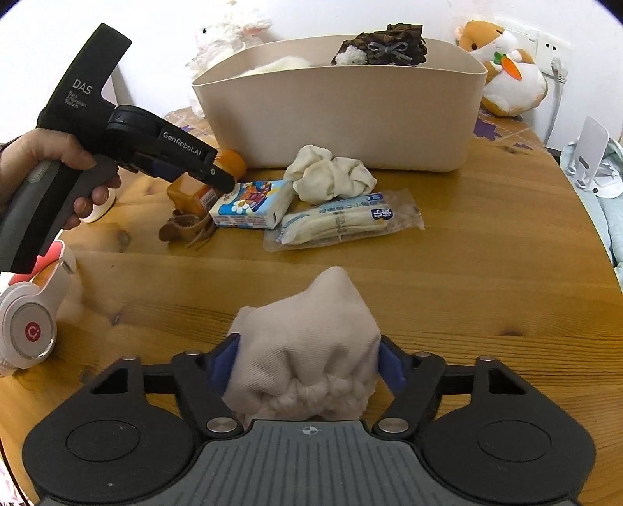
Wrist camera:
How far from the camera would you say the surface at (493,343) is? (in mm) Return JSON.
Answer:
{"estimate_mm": 167}
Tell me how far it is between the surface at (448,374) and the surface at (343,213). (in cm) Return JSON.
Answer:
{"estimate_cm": 16.2}
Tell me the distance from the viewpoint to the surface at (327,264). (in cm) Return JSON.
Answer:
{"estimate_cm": 21.9}
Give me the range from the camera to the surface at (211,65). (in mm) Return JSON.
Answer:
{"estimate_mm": 339}
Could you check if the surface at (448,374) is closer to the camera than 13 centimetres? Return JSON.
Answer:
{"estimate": true}
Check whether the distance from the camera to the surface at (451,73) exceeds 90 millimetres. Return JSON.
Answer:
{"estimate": true}
